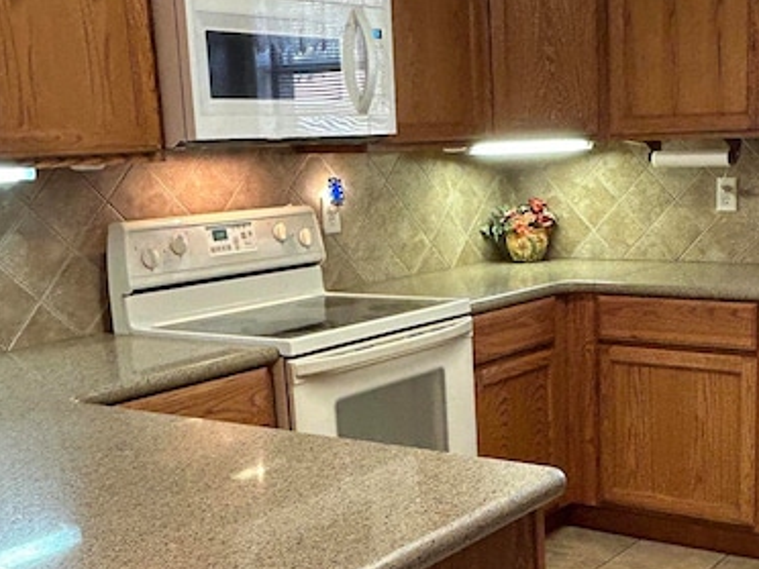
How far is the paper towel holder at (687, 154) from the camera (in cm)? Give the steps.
Edges: (646, 156), (740, 156)
Physical size ~ 32.6 cm
Size in the image = 740 - 646 = 94 px
Focal length ~ 1140 px
Depth = focal length * physical size / size in the image = 1140 * 32.6 / 94 = 395.4 cm
